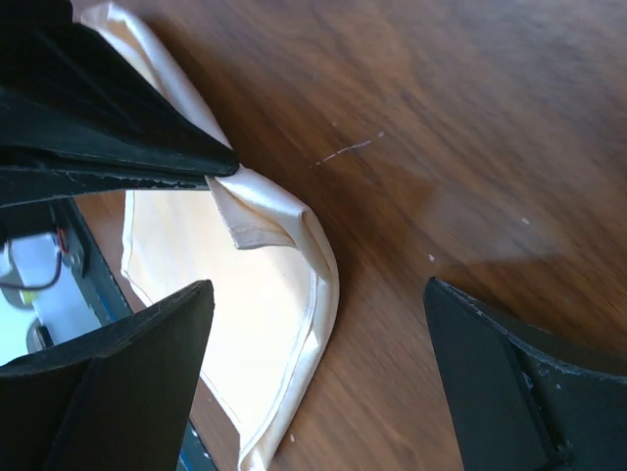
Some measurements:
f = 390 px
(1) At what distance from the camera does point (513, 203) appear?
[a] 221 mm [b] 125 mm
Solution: b
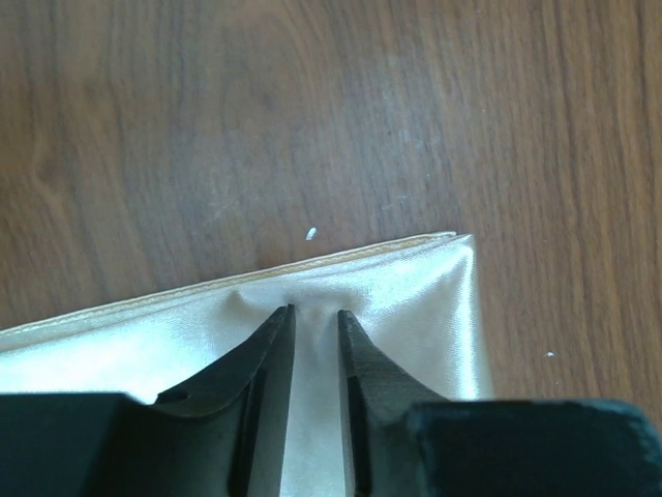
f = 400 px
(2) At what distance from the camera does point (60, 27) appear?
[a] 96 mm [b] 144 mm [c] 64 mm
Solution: b
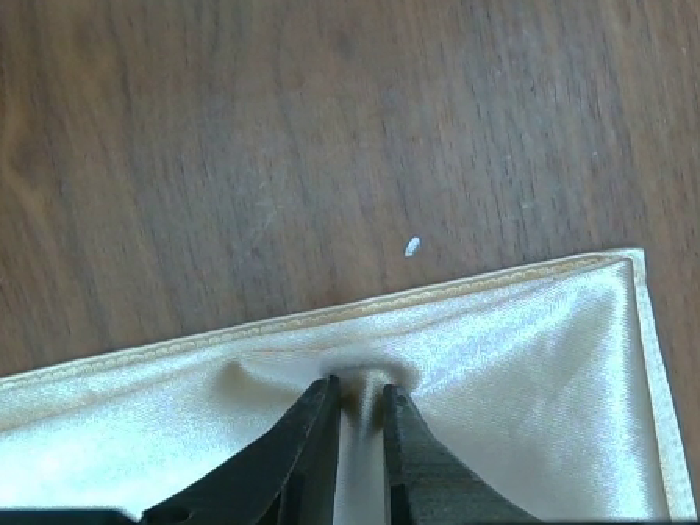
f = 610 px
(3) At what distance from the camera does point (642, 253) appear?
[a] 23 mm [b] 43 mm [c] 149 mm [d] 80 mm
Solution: c
